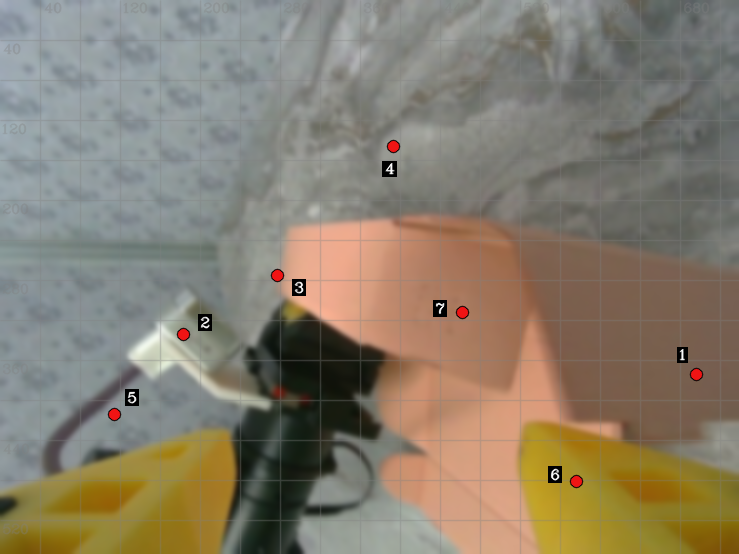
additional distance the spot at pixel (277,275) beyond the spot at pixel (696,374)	46.9 centimeters
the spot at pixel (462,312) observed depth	12.1 centimeters
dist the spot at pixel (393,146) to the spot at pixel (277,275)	29.0 centimeters
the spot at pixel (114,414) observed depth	72.6 centimeters
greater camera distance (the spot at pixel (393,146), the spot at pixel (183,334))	the spot at pixel (393,146)
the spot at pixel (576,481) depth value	6.9 centimeters
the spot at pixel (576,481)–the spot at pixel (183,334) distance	20.1 centimeters
